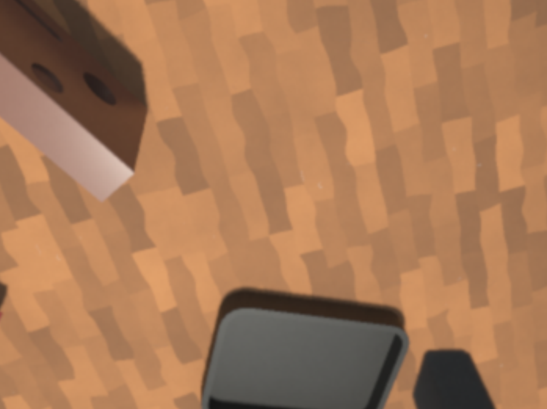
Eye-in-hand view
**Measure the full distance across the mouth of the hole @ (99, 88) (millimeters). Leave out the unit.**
24

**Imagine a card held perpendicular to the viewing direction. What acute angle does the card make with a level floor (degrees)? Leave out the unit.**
30

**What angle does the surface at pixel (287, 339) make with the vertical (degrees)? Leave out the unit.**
90

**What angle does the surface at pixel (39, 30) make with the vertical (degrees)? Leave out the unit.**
2

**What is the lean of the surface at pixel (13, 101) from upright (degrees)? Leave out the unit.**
90

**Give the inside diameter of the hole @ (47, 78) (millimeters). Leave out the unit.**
19

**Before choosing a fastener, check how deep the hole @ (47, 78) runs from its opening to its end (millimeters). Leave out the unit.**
3

